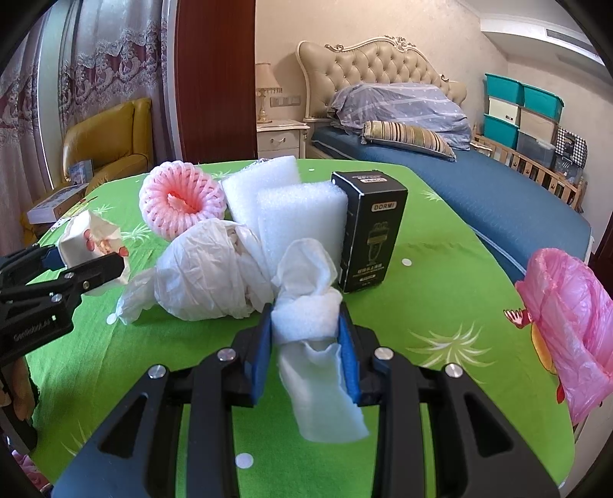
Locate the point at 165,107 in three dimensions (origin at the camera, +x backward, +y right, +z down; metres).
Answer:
(-1.221, -1.001, -1.037)

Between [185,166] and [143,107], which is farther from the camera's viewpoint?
[143,107]

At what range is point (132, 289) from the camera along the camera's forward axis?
0.450 ft

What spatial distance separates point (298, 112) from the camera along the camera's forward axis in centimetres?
176.0

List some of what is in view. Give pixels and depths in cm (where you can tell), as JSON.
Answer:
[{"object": "pink plastic bag", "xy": [567, 318]}, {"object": "black box", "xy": [372, 226], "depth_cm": 14.6}, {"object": "wooden door", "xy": [215, 77], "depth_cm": 55.9}, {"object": "twisted white tissue", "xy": [307, 307], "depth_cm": 9.9}, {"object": "white crumpled bag", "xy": [207, 276], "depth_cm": 13.6}, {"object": "bed", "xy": [460, 180], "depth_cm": 81.8}]

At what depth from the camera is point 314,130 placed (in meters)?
1.740

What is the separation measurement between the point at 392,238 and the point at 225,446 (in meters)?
0.156

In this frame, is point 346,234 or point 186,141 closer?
point 346,234

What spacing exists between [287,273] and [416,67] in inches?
102.43

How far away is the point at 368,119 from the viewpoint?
54.57 inches

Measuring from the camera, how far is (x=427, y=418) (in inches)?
3.79

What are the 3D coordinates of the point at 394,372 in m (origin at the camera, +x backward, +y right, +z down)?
(-0.065, 0.028, 0.038)

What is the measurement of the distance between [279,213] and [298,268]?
0.041 metres

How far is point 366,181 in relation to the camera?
142 mm

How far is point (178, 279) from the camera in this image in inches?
5.18

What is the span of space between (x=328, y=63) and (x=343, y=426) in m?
2.114

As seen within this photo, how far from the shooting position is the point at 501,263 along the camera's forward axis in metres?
0.538
